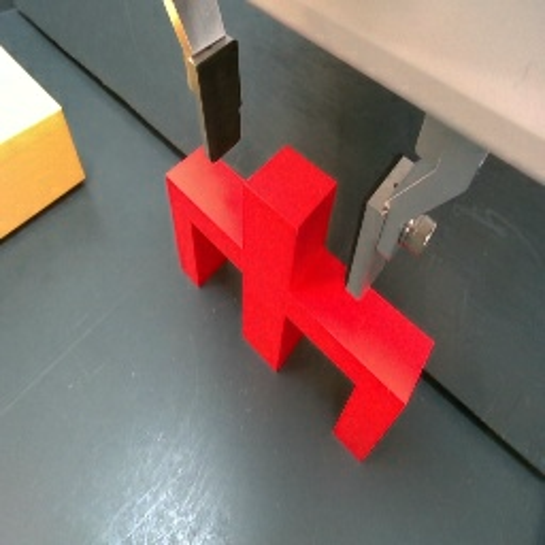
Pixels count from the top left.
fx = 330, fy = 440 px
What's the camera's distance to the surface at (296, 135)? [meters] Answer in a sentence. From the lens, the surface at (296, 135) is about 0.222 m away.
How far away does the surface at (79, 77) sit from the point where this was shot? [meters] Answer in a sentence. The surface at (79, 77) has a depth from the camera of 0.358 m.
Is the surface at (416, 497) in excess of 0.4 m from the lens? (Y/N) N
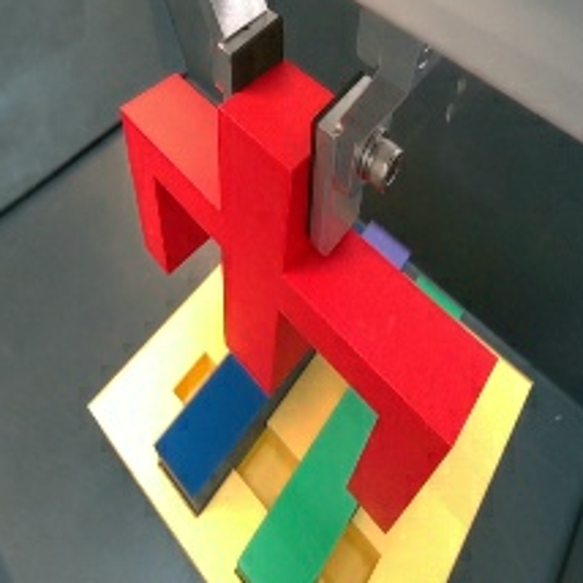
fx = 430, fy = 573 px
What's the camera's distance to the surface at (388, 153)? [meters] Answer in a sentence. From the lens, the surface at (388, 153) is about 0.114 m away.
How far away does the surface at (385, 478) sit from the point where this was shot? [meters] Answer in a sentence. The surface at (385, 478) has a depth from the camera of 0.157 m.
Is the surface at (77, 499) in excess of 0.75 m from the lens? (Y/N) N
